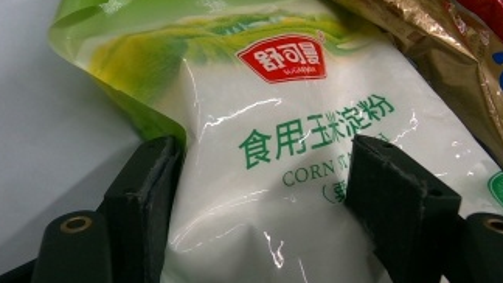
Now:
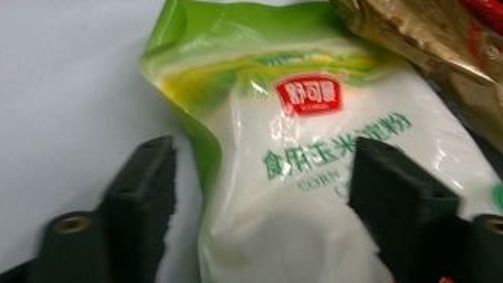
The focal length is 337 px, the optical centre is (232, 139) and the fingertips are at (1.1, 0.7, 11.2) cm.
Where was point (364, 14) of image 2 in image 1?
out of view
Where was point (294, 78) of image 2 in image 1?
[263, 43]
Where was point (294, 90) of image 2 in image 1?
[266, 56]
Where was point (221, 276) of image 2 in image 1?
out of view
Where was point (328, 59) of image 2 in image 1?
[299, 20]
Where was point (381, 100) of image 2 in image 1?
[357, 76]
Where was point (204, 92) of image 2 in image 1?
[147, 66]
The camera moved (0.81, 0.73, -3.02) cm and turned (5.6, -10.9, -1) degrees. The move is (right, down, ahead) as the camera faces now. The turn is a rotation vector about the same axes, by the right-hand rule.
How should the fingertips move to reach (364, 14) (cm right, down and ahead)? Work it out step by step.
In image 1: out of view, so can't triangulate
Depth ≈ 16.6 cm
Right of the camera = (x − centre x) × depth / focal length = (364 − 232) × 16.6 / 337 = 6.5 cm
Down from the camera = (y − centre y) × depth / focal length = (14 − 139) × 16.6 / 337 = -6.2 cm
From the fingertips = (right, down, depth) − fingertips = (6.5, -6.2, 16.6) − (1.1, 0.7, 11.2) = (5.4, -6.9, 5.4) cm
Would closing now pinch that exact spot? no
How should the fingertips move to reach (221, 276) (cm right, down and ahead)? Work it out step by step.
In image 1: out of view, so can't triangulate
Depth ≈ 10.7 cm
Right of the camera = (x − centre x) × depth / focal length = (221 − 232) × 10.7 / 337 = -0.3 cm
Down from the camera = (y − centre y) × depth / focal length = (276 − 139) × 10.7 / 337 = 4.3 cm
From the fingertips = (right, down, depth) − fingertips = (-0.3, 4.3, 10.7) − (1.1, 0.7, 11.2) = (-1.4, 3.6, -0.5) cm
Would closing now pinch that exact spot? no
